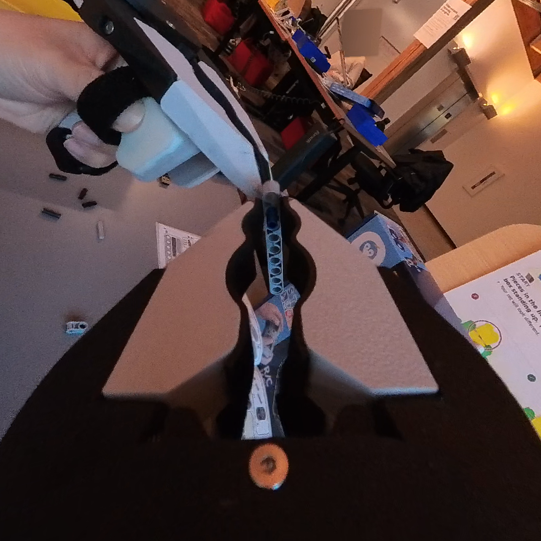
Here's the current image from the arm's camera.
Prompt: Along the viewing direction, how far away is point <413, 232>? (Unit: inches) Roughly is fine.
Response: 193 inches

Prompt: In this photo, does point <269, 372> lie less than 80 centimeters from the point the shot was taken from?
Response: Yes

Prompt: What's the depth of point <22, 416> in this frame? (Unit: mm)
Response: 65 millimeters

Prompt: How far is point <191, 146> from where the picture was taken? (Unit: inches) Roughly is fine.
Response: 6 inches

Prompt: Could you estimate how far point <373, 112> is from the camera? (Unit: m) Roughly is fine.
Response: 2.29 meters

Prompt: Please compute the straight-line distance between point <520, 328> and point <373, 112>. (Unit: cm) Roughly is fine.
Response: 233 centimeters

